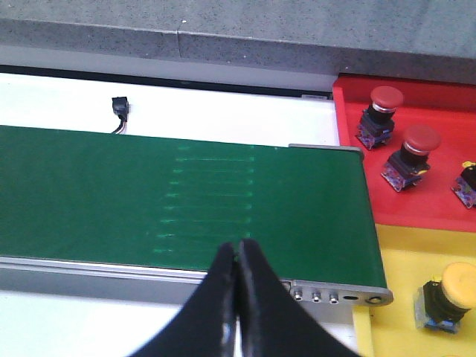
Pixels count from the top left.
Q: Depth estimate for the red button cap at (387, 97), please. Answer in centimeters.
A: 43.1
Q: How far must I push the gripper forward so the fingertips line up with the yellow tray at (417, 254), in centimeters?
A: 23.1
Q: In which lateral direction, left or right, does the red button cap at (387, 97) sit relative to the gripper?
A: right
Q: Is the yellow tray on the gripper's right or left side?
A: right
